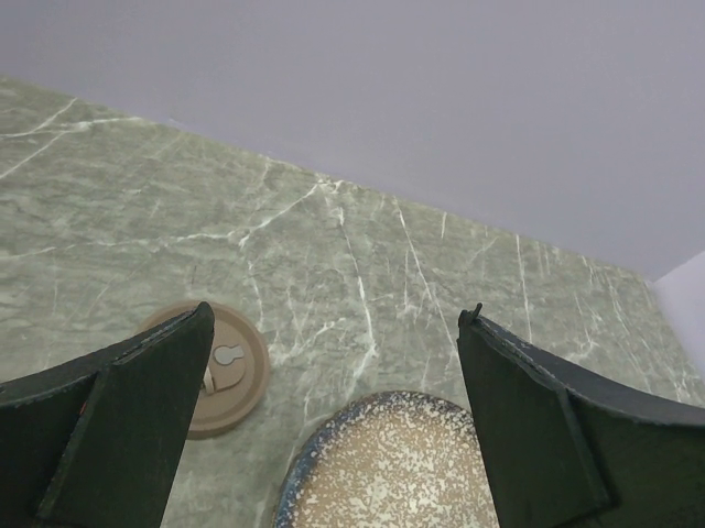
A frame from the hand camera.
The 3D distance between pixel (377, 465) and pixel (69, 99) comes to five hundred ten millimetres.
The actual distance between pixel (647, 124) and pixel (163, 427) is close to six hundred ninety-eight millimetres.
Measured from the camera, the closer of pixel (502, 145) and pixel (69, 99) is pixel (69, 99).
